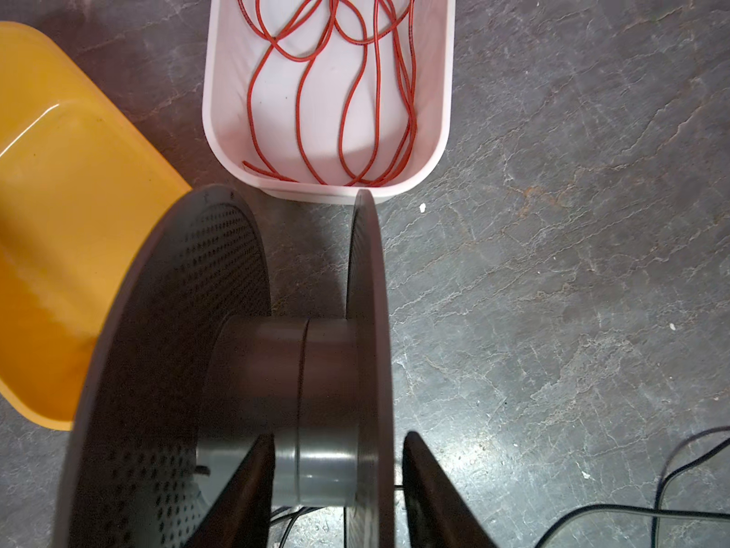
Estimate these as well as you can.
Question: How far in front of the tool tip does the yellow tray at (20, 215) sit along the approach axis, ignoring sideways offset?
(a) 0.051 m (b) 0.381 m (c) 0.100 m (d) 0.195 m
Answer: d

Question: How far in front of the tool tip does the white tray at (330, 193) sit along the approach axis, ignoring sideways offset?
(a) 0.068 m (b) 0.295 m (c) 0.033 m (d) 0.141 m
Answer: d

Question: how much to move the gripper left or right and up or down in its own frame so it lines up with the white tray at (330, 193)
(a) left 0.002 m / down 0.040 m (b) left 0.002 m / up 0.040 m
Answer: b

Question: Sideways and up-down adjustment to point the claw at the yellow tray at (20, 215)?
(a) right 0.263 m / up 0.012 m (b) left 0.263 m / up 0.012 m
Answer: b

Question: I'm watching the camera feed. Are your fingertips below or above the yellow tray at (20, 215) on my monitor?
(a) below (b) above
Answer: a

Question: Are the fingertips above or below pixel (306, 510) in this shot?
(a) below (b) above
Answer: b

